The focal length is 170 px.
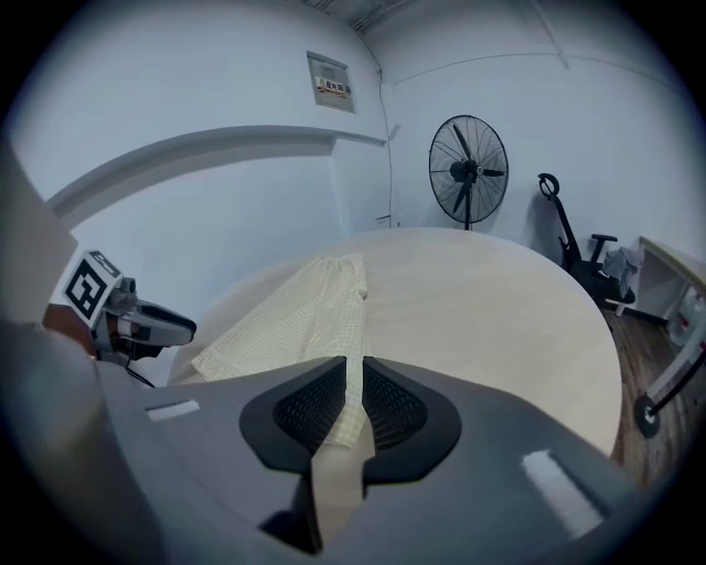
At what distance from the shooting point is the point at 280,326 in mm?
270

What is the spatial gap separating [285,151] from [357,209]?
76.3cm

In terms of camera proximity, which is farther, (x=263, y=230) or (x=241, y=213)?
(x=263, y=230)

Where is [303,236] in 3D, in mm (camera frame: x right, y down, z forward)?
(-376, -289, 1204)

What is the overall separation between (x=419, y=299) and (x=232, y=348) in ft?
1.086

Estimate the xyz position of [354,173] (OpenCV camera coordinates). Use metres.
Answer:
(0.005, -0.886, 1.326)

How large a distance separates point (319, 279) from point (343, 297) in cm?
10.5

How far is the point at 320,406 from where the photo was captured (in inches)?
2.87

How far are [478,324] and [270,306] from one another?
369 millimetres

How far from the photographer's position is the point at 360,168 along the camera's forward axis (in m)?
1.342

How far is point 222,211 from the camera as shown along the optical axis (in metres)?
0.767

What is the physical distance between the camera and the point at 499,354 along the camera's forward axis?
0.496 feet

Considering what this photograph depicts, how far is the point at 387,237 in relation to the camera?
685 mm

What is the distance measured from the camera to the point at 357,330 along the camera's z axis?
229mm

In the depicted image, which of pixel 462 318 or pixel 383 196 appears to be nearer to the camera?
pixel 462 318

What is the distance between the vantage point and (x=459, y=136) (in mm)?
780

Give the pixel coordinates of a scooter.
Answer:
(568,240)

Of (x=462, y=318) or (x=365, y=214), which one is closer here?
(x=462, y=318)

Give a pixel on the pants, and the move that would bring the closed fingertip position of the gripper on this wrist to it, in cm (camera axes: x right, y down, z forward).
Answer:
[302,315], offset (-8.6, 1.9, 18.4)
